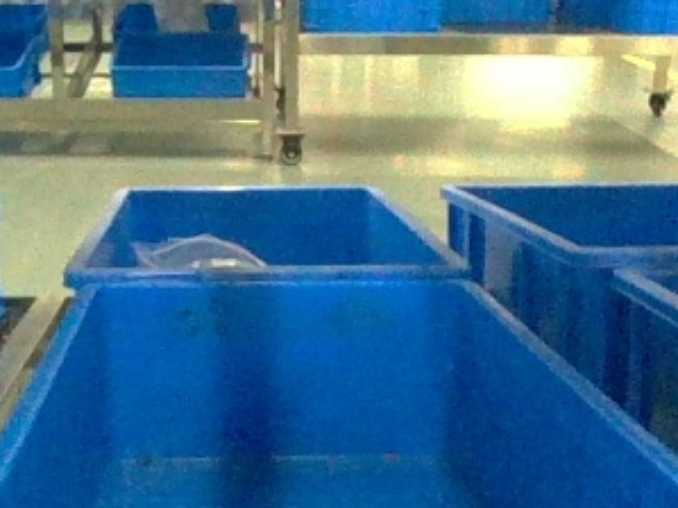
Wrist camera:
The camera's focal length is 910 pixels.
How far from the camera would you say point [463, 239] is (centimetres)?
114.8 centimetres.
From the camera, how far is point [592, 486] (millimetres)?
504 millimetres.
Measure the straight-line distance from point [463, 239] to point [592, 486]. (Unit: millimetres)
659 millimetres.
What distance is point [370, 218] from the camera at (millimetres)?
1098 millimetres.
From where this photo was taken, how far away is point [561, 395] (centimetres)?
55.2 centimetres.
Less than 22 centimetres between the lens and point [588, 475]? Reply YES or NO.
NO.
